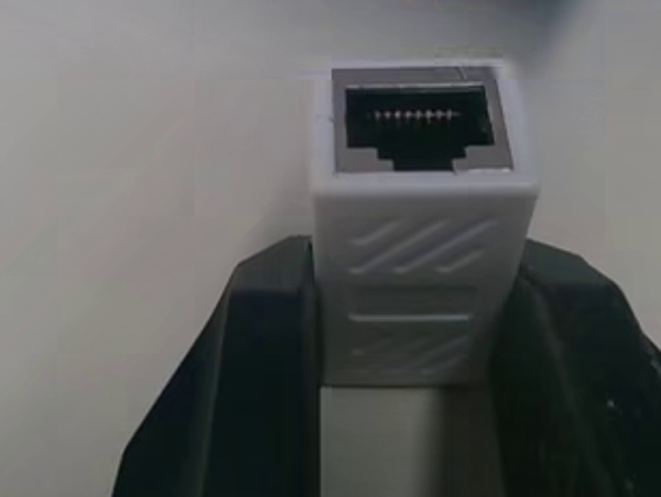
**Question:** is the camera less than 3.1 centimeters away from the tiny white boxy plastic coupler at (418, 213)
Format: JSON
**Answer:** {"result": false}

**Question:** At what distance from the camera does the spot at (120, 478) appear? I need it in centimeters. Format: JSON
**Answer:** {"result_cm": 6.4}

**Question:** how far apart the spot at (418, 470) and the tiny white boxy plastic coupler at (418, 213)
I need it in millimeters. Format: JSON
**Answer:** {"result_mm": 33}

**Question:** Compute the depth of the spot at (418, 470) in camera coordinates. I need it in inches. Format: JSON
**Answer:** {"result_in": 3.7}

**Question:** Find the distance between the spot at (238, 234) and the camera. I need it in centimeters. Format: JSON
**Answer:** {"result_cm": 10.7}

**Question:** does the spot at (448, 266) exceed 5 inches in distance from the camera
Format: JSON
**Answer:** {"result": false}

